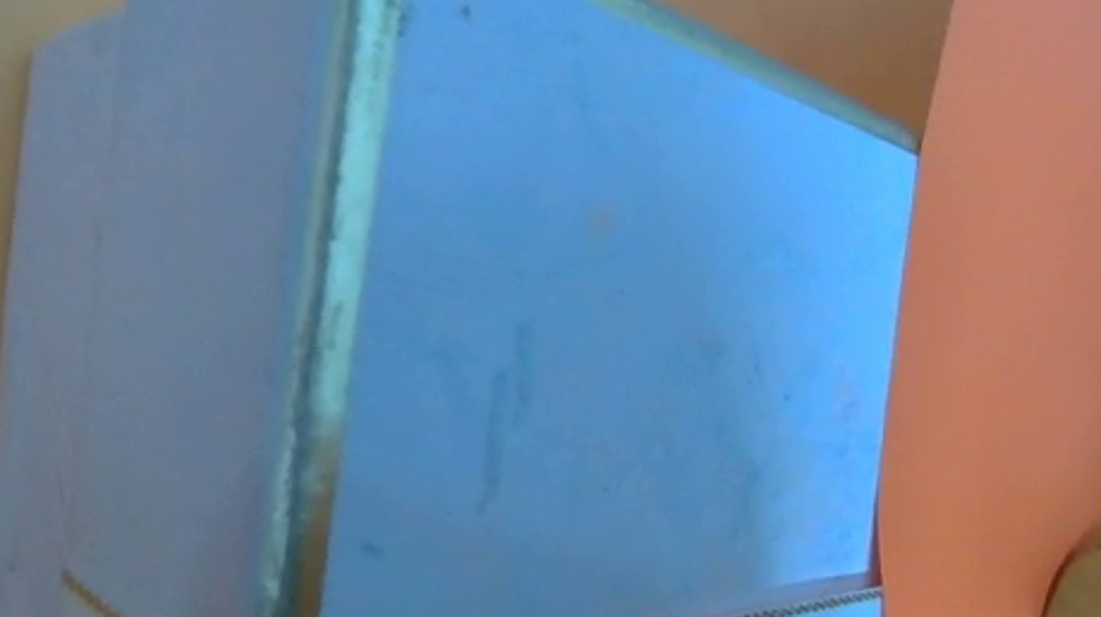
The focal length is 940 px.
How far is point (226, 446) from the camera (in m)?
0.062
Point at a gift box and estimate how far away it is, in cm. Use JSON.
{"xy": [429, 603], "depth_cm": 6.7}
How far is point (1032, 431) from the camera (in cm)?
13.9
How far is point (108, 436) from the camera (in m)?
0.076
